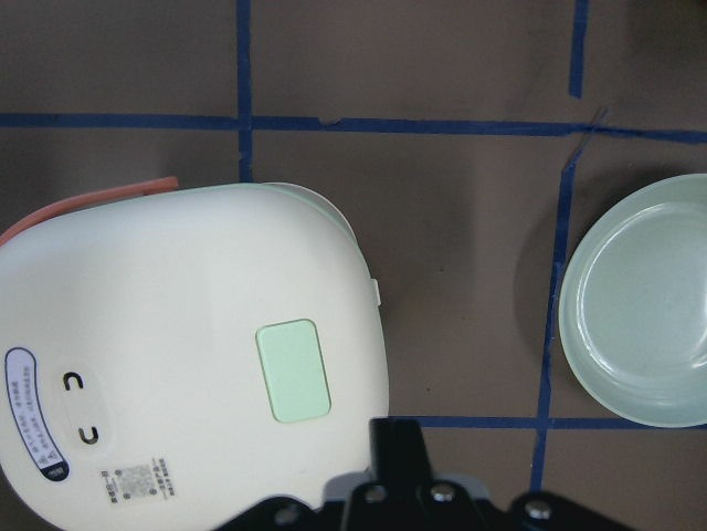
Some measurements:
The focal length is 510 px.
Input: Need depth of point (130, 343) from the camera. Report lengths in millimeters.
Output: 211 mm
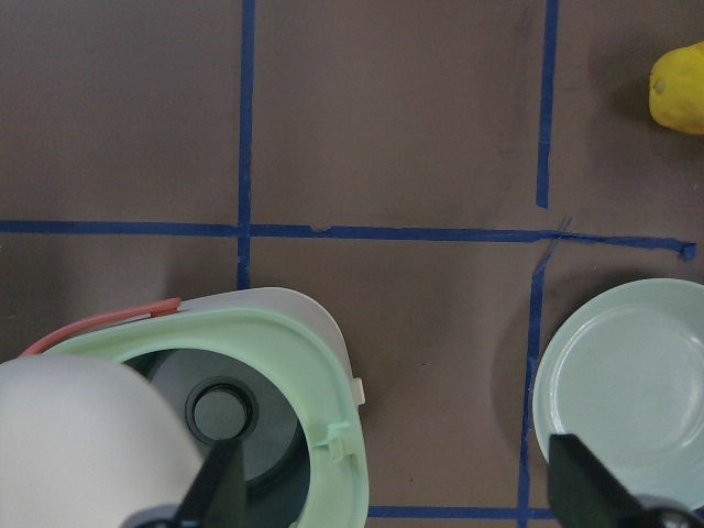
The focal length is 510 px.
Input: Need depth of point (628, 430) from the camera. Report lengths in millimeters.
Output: 421 mm
